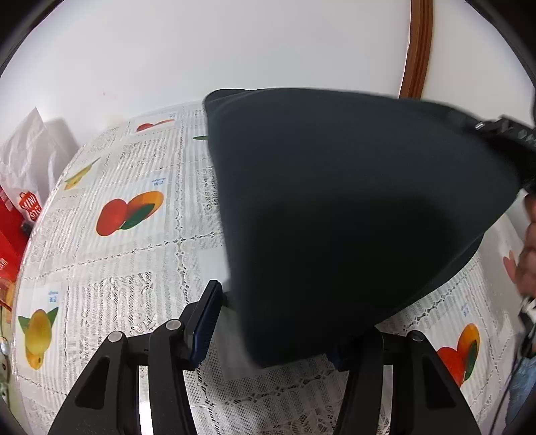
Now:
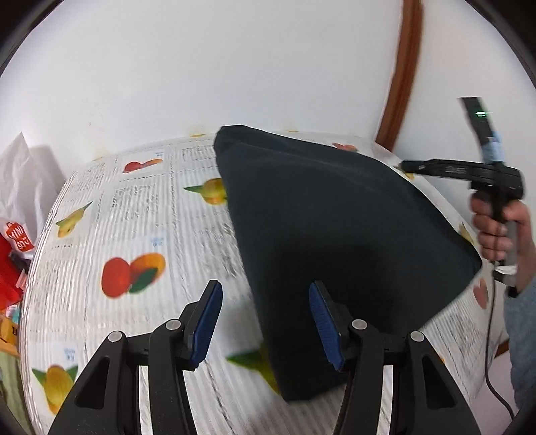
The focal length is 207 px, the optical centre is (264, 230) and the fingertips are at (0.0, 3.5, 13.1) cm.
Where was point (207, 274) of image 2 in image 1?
[205, 206]
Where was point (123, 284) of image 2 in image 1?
[117, 222]
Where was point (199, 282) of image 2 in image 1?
[195, 215]
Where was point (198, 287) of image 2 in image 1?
[192, 219]
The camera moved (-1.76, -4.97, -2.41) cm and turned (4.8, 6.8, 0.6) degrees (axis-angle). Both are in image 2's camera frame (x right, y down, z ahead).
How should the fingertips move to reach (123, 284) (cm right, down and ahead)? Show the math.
Match in image 1: (117, 222)
Lens distortion: noticeable, but triangulation still works here
Corrected for the turn = (117, 222) rotated by (-4.8, -6.8, -0.6) degrees = (76, 241)
Disparity in x = 76 − 123 = -47 px
Pixels from centre = 76 − 264 = -188 px
Depth = (focal length × move right − pixels from centre × move ahead) / disparity = (207 × (-1.76) − (-188) × (-2.41)) / (-47) = (-364.32 − 453.08) / (-47) = -817.4 / (-47) = 17.4 cm
Right of the camera ≈ -14.7 cm
Down from the camera ≈ 5.7 cm
From the fingertips = (right, down, depth) − fingertips = (-14.7, 5.7, 17.4) − (0.0, 3.5, 13.1) = (-14.7, 2.2, 4.3) cm
Would the fingertips close on that exact spot? no
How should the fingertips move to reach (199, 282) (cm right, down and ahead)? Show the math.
Match in image 1: (195, 215)
Lens distortion: too large to triangulate
Depth ≈ 19.0 cm
Right of the camera ≈ -6.3 cm
Down from the camera ≈ 5.1 cm
From the fingertips = (right, down, depth) − fingertips = (-6.3, 5.1, 19.0) − (0.0, 3.5, 13.1) = (-6.3, 1.6, 5.9) cm
Would the fingertips close on that exact spot? no
